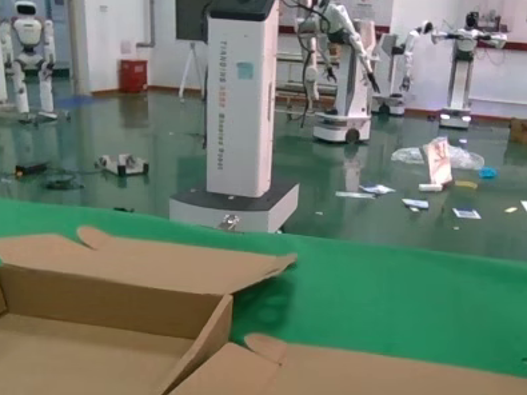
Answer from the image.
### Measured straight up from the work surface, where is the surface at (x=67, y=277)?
0.046 meters

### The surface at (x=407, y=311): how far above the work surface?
0.000 meters

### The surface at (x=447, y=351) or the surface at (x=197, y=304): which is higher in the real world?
the surface at (x=197, y=304)

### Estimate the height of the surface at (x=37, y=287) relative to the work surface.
0.031 meters

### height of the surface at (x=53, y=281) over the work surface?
0.041 meters

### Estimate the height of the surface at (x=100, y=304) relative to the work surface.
0.023 meters

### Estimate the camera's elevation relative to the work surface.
0.280 meters

